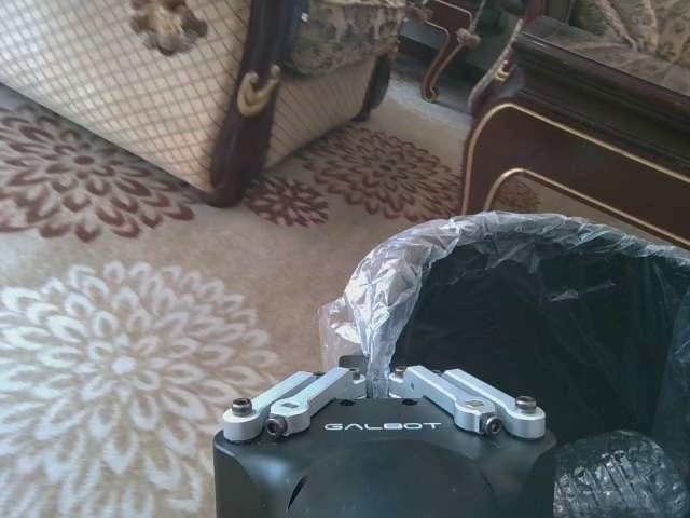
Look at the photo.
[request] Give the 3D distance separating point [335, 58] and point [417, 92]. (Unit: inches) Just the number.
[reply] 49.6
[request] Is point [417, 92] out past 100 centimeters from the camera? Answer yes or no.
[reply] Yes.
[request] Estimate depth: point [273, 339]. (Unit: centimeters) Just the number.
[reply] 72.3
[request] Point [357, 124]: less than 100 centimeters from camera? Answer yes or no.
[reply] No.
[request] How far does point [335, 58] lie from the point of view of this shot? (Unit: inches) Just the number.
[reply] 37.9
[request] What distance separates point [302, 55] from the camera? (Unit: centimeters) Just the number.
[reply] 88.5
